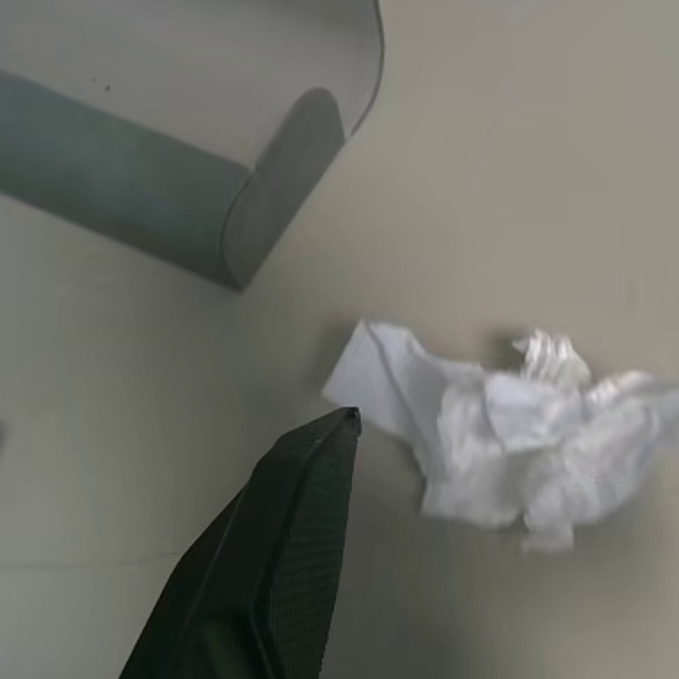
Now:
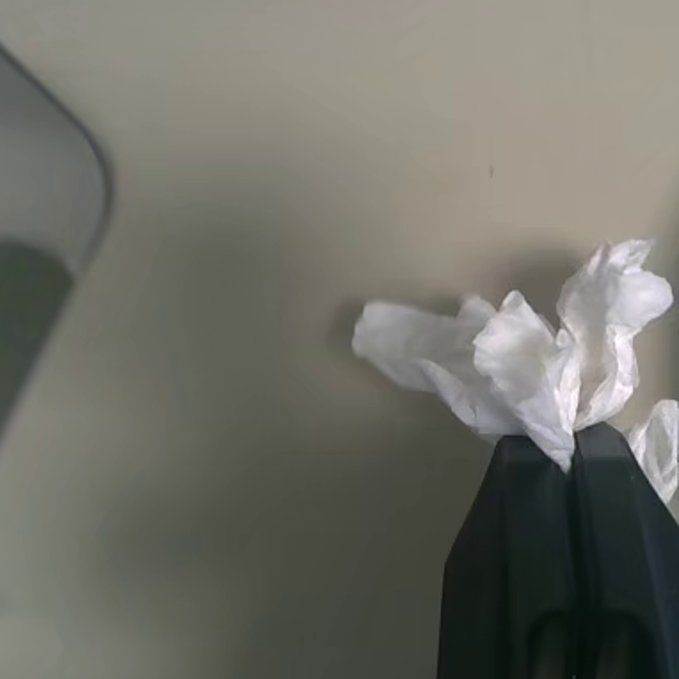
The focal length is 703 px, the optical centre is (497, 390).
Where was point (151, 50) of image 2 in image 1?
[414, 1]
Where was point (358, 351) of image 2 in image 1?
moved
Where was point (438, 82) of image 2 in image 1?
[627, 62]
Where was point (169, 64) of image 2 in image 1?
[426, 13]
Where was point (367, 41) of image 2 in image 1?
[576, 25]
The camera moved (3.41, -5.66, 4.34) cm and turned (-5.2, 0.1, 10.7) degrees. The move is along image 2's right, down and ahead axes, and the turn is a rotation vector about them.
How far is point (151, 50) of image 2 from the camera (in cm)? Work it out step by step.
Same point in image 1: (414, 1)
Lens distortion: small
Without the rotation = (414, 1) rotated by (5.2, -0.1, -10.7) degrees = (327, -63)
Parallax in x = 327 - 151 = 176 px
Pixels from centre = 327 - 497 = -170 px
Depth = (focal length · move right - pixels from centre · move ahead) / parallax = (703 · 3.41 - (-170) · 4.34) / 176 = (2397.23 - (-737.8)) / 176 = 3135.03 / 176 = 17.8 cm
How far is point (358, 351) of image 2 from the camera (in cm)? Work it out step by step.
Same point in image 1: it moved, so can't triangulate
Depth ≈ 14.6 cm
